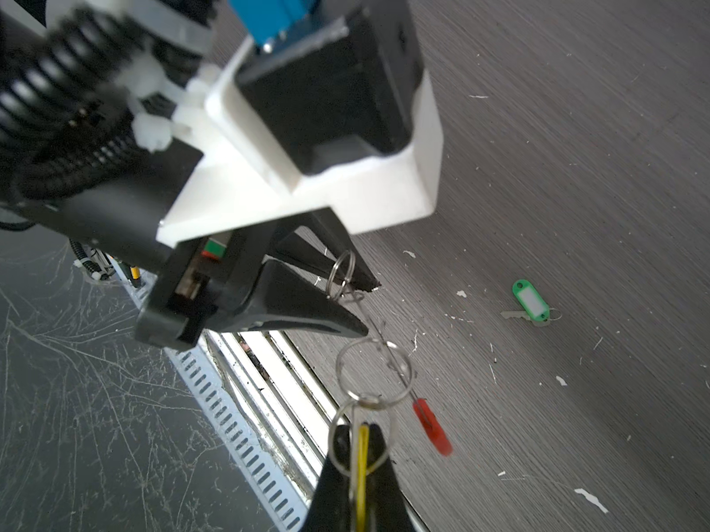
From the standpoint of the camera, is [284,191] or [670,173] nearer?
[284,191]

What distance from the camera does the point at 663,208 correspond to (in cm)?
34.3

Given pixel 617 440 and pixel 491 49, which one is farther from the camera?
pixel 491 49

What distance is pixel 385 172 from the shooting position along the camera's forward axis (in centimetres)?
6.5

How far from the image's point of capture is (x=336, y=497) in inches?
2.55

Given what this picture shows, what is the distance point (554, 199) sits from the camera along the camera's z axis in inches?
14.08

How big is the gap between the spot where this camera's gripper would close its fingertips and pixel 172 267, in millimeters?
78

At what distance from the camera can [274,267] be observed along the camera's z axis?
0.120 metres

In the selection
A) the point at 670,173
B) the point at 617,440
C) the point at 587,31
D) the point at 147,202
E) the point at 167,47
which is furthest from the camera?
the point at 587,31

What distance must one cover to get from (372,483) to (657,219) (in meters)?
0.450

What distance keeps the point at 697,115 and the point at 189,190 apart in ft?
1.800

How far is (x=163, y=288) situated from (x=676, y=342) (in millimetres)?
472

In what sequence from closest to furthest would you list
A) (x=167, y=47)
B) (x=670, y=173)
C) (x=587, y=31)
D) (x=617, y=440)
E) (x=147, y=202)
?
(x=167, y=47) < (x=147, y=202) < (x=617, y=440) < (x=670, y=173) < (x=587, y=31)

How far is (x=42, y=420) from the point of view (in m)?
0.379

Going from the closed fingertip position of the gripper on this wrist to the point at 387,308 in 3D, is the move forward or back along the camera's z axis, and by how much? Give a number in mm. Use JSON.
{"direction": "forward", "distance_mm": 265}

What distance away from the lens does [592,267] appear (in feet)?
1.119

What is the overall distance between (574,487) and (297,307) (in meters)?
0.374

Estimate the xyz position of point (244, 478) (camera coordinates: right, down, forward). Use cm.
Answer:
(-12.7, 23.0, 34.3)

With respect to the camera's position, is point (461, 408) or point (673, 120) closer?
point (461, 408)

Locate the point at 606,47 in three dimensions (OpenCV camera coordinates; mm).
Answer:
(321, -260, 381)

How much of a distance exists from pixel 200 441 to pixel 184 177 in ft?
1.164

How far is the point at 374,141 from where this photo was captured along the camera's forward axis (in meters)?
0.060

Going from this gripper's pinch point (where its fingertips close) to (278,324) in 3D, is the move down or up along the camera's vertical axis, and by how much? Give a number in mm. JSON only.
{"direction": "up", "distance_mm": 26}

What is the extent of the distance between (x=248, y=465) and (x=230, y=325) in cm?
30.9

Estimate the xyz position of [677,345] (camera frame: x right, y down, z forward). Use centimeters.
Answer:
(34.9, 8.0, 32.0)

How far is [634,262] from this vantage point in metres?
0.337

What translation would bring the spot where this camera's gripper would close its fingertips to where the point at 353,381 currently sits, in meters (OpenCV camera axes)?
(-0.001, 0.076, 0.256)
